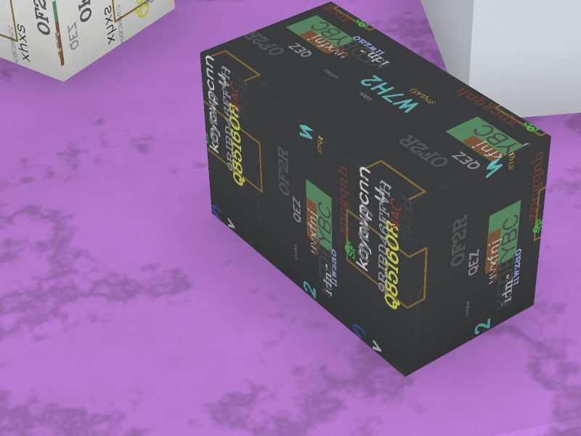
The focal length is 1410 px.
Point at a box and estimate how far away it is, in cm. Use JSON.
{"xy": [375, 182], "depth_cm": 47.4}
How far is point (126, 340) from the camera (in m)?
0.529
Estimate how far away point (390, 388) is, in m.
0.505
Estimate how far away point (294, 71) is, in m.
0.528
